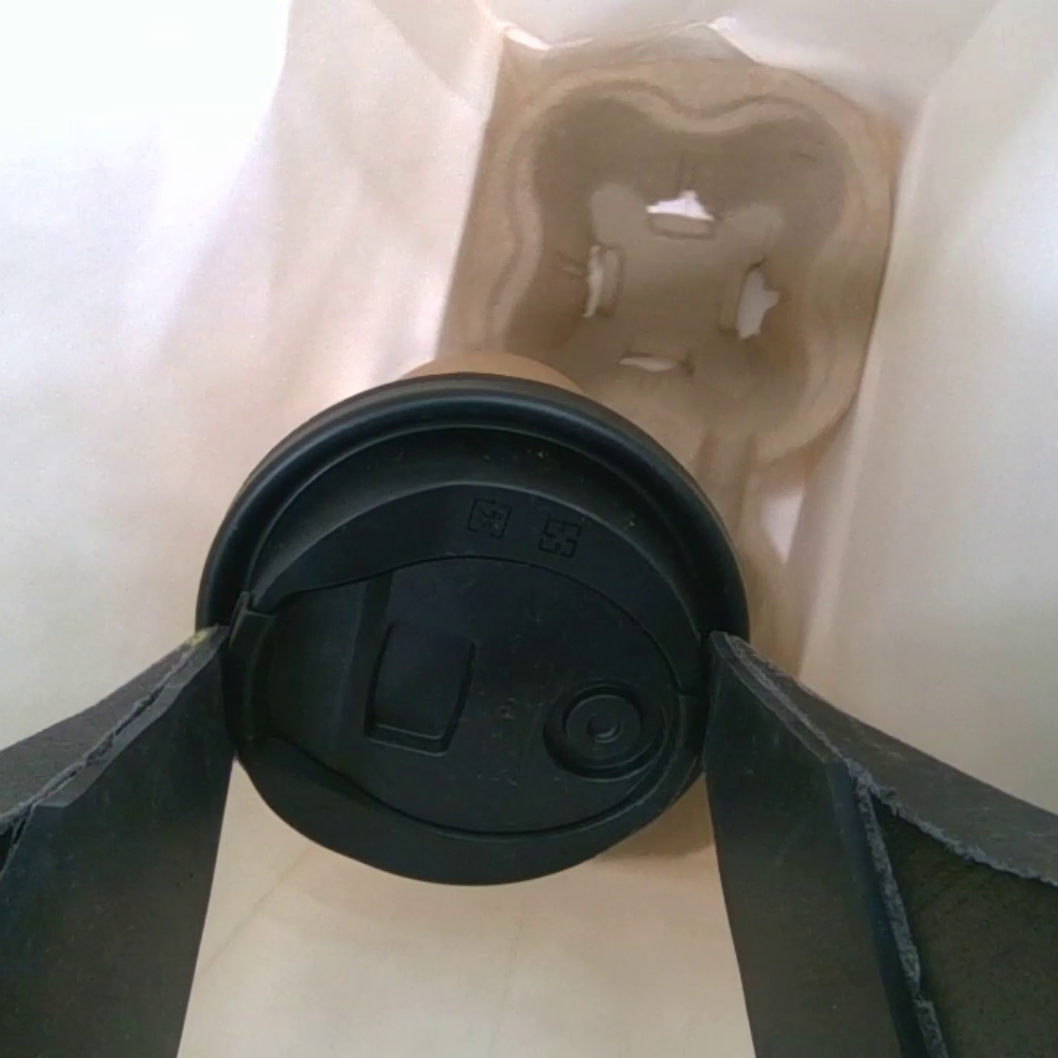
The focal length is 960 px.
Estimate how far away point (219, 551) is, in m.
0.14
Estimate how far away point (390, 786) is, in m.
0.14
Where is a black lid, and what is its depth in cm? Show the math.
Location: (475, 589)
Endpoints: (216, 541), (703, 708)
Apparent size = sqrt((703 - 216)**2 + (708 - 541)**2) = 515 px
Actual size ~ 7.7 cm
Depth = focal length * actual size / apparent size = 960 * 7.7 / 515 = 14.4 cm
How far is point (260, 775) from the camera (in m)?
0.14
